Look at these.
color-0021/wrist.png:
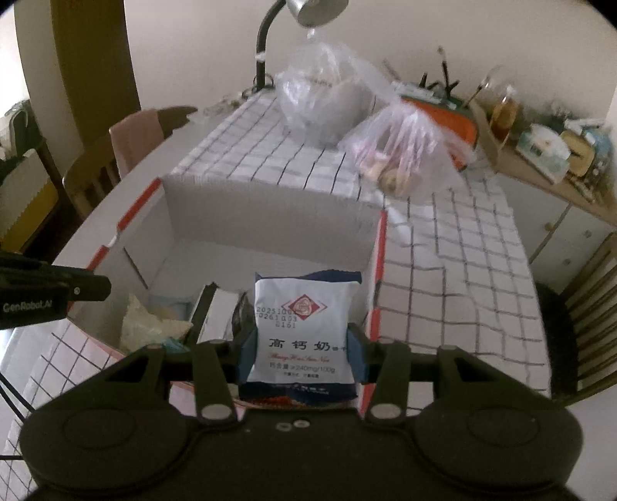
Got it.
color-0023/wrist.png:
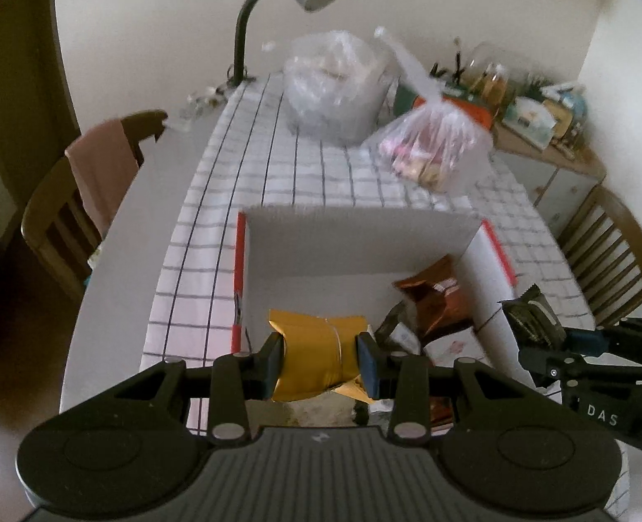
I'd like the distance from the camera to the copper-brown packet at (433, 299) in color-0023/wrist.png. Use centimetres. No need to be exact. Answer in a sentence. The copper-brown packet at (433, 299) in color-0023/wrist.png appears at a camera distance of 33 cm.
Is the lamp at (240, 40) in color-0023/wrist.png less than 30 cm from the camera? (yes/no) no
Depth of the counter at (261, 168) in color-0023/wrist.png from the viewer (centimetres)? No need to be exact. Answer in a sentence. The estimated depth of the counter at (261, 168) in color-0023/wrist.png from the camera is 51 cm.
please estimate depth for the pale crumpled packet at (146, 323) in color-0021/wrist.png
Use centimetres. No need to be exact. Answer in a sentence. Looking through the camera, the pale crumpled packet at (146, 323) in color-0021/wrist.png is about 25 cm away.
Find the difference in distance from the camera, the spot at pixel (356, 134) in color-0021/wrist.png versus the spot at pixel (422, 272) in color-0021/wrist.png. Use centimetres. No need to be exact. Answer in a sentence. Seen from the camera, the spot at pixel (356, 134) in color-0021/wrist.png lies further off than the spot at pixel (422, 272) in color-0021/wrist.png by about 11 cm.
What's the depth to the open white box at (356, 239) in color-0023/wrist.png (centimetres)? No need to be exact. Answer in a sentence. In camera coordinates, the open white box at (356, 239) in color-0023/wrist.png has a depth of 34 cm.
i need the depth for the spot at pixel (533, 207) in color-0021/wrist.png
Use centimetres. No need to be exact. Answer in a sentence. The spot at pixel (533, 207) in color-0021/wrist.png appears at a camera distance of 58 cm.
